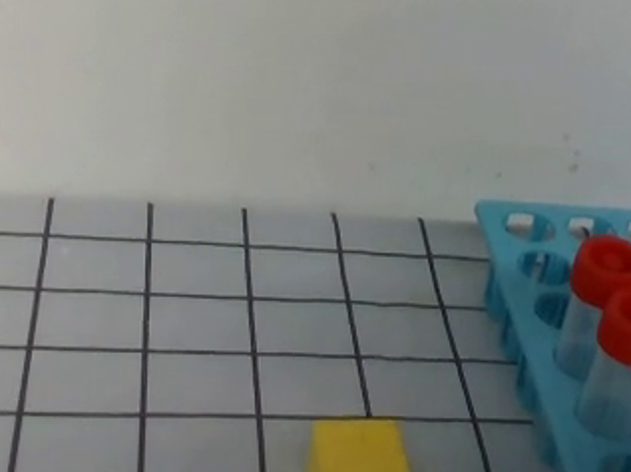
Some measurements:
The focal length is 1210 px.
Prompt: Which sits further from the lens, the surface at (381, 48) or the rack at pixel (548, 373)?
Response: the surface at (381, 48)

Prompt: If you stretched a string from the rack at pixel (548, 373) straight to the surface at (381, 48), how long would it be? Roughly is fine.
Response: 8 inches

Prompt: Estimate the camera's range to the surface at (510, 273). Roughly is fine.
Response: 23 inches

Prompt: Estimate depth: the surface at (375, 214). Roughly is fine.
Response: 28 inches

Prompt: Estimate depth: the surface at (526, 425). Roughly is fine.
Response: 23 inches

